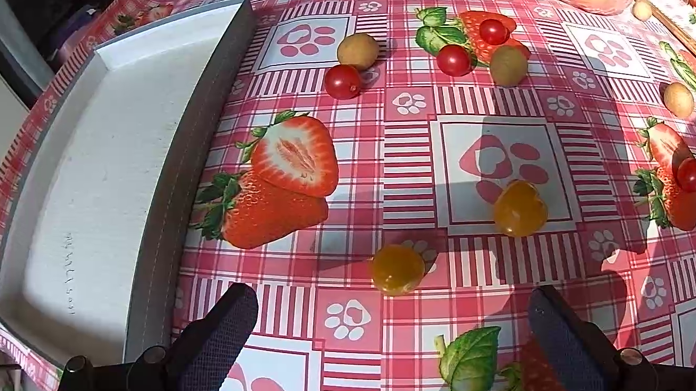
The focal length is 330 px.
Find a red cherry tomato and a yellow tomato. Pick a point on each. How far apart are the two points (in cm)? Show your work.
Red cherry tomato: at (341, 80), depth ~ 18.0 cm
Yellow tomato: at (520, 213), depth ~ 13.1 cm
Difference in the image plane ~ 11.2 cm
Depth difference = 18.0 - 13.1 = 4.9 cm
Straight-line distance = sqrt(difference in the image plane**2 + depth difference**2) = sqrt(11.2**2 + 4.9**2) = 12.2 cm
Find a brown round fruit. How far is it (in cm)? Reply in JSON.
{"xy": [359, 49], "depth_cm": 18.9}
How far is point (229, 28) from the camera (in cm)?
19.2
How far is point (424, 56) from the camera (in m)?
0.211
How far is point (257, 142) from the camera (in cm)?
18.2
